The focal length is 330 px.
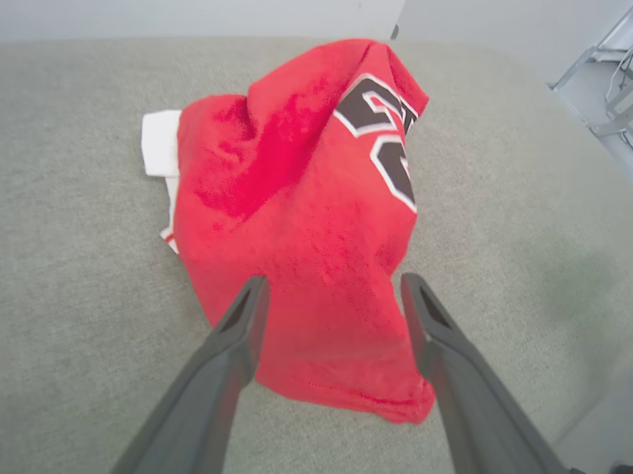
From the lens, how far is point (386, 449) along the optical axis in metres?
0.198

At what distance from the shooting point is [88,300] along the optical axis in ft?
0.629

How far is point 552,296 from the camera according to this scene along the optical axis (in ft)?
0.903

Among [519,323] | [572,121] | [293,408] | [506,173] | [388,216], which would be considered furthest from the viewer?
[572,121]

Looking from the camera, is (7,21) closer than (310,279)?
No

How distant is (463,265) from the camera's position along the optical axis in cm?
26.2

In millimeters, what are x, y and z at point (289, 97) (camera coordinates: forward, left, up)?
(191, 16, 82)

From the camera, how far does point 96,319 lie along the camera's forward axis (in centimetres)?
18.9

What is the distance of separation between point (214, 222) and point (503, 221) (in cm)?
25.6

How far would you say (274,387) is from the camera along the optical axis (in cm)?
19.2

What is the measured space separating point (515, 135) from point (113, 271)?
40.7 centimetres

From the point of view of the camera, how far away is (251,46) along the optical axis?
333 mm

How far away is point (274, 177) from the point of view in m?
0.182

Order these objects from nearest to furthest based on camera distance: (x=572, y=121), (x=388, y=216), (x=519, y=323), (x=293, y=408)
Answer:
(x=388, y=216) < (x=293, y=408) < (x=519, y=323) < (x=572, y=121)

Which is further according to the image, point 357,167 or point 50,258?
point 50,258

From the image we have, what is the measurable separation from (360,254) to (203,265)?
0.077 meters

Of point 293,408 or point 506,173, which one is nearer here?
point 293,408

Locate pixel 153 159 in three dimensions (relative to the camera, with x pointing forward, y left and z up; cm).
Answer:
(23.0, 11.2, 5.4)

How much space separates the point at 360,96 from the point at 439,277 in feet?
0.499

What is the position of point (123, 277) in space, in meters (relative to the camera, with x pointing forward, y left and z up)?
(0.201, 0.114, -0.024)

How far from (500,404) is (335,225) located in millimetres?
103

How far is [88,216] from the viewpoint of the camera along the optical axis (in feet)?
0.698

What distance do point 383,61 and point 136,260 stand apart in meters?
0.190
